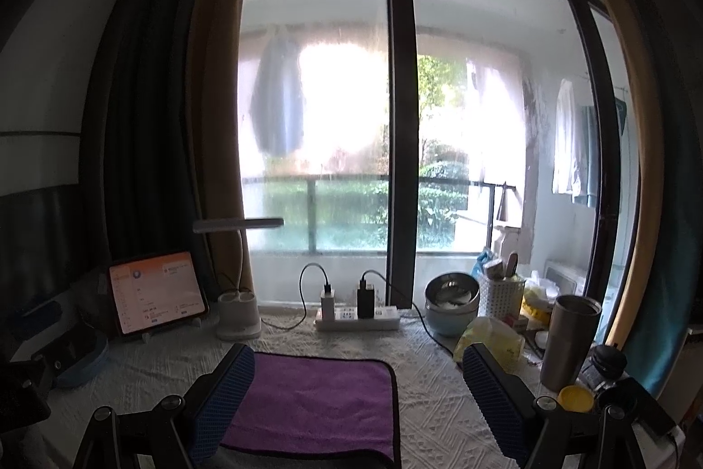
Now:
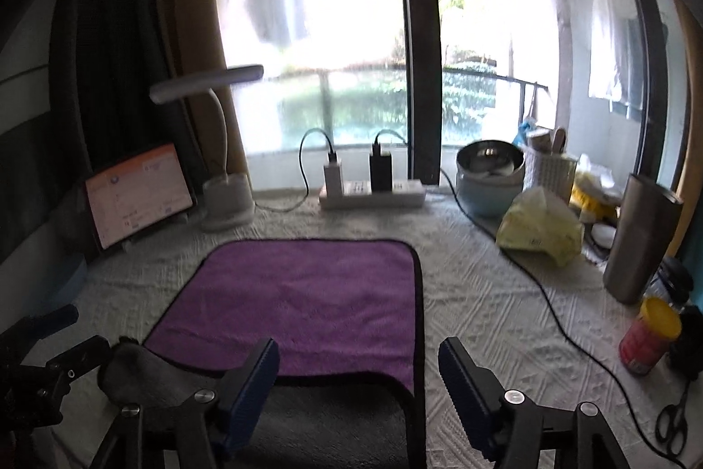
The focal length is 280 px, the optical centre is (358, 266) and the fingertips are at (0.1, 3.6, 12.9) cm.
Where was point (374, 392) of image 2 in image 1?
[368, 462]
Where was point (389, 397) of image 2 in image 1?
[379, 464]
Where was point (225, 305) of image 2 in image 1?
[254, 405]
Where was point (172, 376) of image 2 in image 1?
[222, 452]
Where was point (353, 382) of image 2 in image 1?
[354, 456]
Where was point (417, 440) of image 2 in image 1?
out of view
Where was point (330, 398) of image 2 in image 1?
[341, 466]
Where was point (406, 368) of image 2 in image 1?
[388, 447]
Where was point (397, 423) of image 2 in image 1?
out of view
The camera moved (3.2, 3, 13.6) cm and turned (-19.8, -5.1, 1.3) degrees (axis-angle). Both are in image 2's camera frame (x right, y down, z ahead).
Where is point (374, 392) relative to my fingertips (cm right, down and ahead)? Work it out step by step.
In image 1: (368, 462)
Lens distortion: too large to triangulate
Depth ~ 18.9 cm
Right of the camera ~ 1.2 cm
Down from the camera ~ 9.2 cm
From the fingertips = (right, down, depth) - fingertips = (1.2, 9.2, 18.9) - (0.1, 3.6, 12.9) = (1.1, 5.6, 6.0) cm
Would closing now pinch that exact spot? no
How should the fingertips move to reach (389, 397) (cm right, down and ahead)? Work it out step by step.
In image 1: (379, 464)
Lens distortion: too large to triangulate
Depth ~ 18.3 cm
Right of the camera ~ 2.2 cm
Down from the camera ~ 9.4 cm
From the fingertips = (right, down, depth) - fingertips = (2.2, 9.4, 18.3) - (0.1, 3.6, 12.9) = (2.1, 5.8, 5.4) cm
Would closing now pinch that exact spot? no
